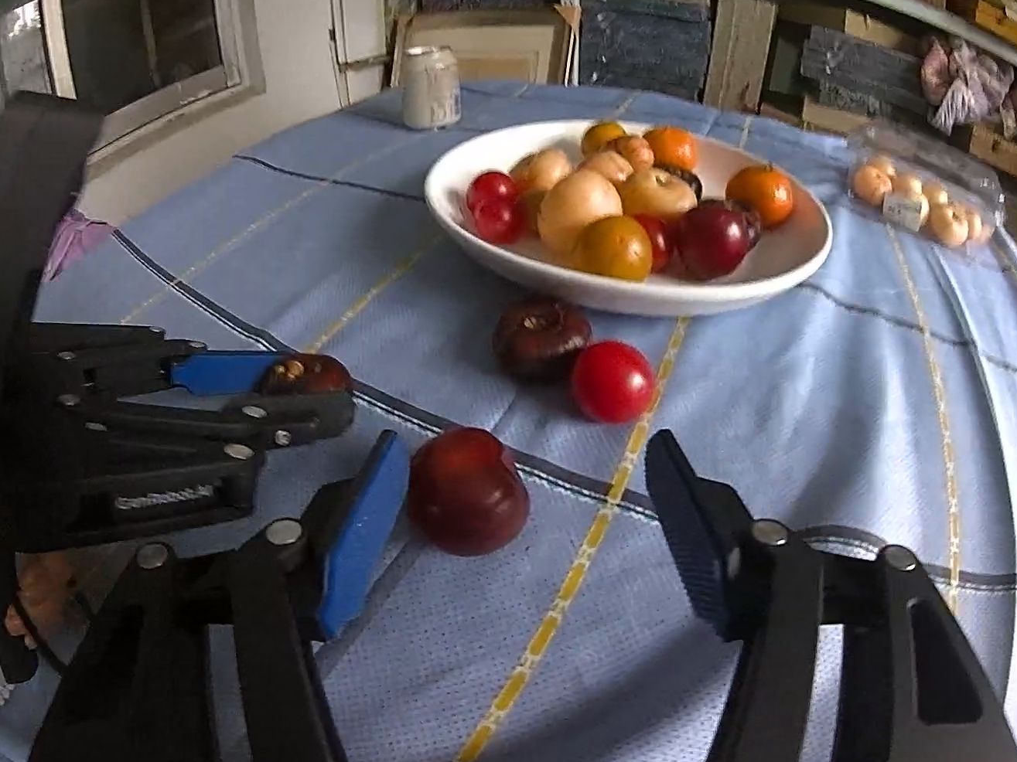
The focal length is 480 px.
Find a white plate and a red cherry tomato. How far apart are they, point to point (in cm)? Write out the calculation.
White plate: pixel (671, 298), depth ≈ 18.6 cm
Red cherry tomato: pixel (611, 379), depth ≈ 17.0 cm
Gap in the image plane ≈ 4.1 cm
Depth gap = 18.6 − 17.0 = 1.6 cm
Distance = √(gap in the image plane² + depth gap²) = √(4.1² + 1.6²) = 4.4 cm
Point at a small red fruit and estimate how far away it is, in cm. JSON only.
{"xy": [465, 487], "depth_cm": 12.9}
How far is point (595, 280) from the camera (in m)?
0.190
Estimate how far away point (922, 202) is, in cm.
30.7
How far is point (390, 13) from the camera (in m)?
1.373
